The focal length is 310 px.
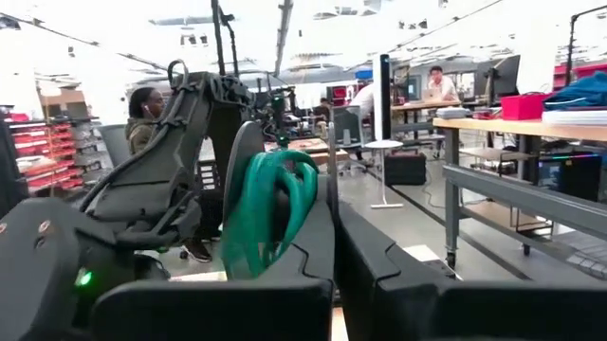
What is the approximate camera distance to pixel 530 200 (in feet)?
4.42

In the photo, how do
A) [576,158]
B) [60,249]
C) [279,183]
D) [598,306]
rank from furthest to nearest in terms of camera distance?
[576,158]
[60,249]
[279,183]
[598,306]

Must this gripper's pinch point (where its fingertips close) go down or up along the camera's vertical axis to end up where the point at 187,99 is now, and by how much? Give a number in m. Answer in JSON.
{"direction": "up", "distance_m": 0.098}

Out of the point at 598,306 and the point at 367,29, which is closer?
the point at 598,306

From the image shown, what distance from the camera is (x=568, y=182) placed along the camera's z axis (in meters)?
2.59

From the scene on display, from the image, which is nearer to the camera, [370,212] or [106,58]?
[370,212]

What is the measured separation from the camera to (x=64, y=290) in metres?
0.15

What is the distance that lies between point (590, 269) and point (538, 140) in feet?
3.23

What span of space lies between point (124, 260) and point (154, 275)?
1.15 inches

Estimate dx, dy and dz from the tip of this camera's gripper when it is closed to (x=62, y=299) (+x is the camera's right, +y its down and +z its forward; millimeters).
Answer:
(-133, 48, 45)

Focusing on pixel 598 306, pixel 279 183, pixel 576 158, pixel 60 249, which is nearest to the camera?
pixel 598 306

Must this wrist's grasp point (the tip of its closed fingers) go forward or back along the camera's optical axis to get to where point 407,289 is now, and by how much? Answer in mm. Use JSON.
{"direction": "back", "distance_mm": 56}

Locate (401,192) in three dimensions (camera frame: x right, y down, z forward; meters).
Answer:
(1.248, 0.303, 3.820)

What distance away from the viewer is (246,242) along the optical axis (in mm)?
111

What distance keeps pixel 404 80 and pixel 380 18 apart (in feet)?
3.79

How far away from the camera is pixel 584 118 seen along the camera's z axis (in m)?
1.00

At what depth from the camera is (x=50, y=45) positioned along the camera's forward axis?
4.45 meters

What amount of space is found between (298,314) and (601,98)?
1.44 meters

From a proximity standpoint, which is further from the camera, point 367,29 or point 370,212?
point 367,29

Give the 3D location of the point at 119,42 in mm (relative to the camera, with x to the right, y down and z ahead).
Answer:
(-2917, -2018, 4820)

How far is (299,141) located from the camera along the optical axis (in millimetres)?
2753

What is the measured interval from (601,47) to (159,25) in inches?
240.72

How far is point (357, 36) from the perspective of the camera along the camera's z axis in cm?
535.4

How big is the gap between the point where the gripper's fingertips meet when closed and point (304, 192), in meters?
0.01

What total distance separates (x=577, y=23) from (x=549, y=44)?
283 millimetres

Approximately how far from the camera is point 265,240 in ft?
0.37

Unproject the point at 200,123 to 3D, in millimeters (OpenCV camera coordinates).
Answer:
(-114, -50, 342)
